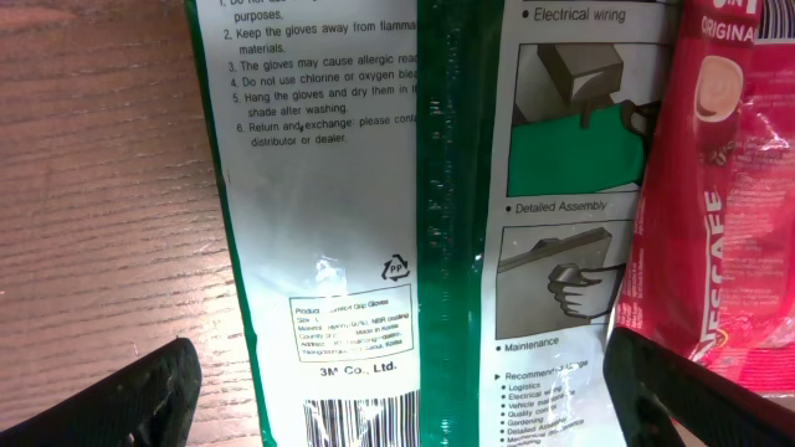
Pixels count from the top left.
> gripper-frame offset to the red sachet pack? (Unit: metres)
Right: 0.082 m, then up: 0.011 m, then forward: 0.016 m.
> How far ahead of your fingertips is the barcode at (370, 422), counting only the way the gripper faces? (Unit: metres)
Roughly 0.019 m.
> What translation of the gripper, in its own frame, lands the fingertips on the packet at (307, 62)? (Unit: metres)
Left: 0.020 m, then up: 0.066 m, then forward: 0.027 m.
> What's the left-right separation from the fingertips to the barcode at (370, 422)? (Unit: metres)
Left: 0.007 m.
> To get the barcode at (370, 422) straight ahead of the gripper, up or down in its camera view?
Down.
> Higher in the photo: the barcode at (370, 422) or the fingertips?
The fingertips.
